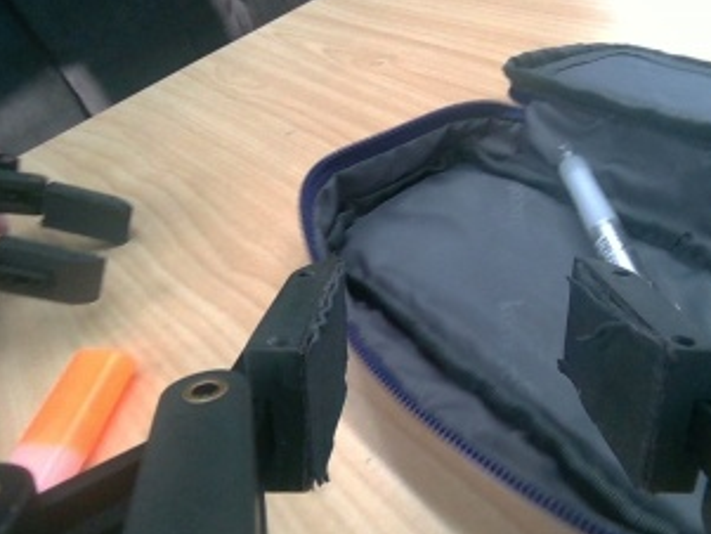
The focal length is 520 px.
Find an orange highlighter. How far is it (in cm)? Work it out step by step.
Location: (60, 440)
Endpoints: (46, 400), (101, 433)
Size in pixels = √((101 − 46)² + (433 − 400)²) = 64 px
Real size ≈ 2.4 cm
Distance from the camera = focal length × real size ÷ size in pixels = 520 × 2.4 ÷ 64 = 19.5 cm
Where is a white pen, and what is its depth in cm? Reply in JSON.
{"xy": [594, 209], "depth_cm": 19.5}
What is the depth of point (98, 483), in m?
0.060
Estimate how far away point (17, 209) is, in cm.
25.5
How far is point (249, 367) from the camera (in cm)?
7.0
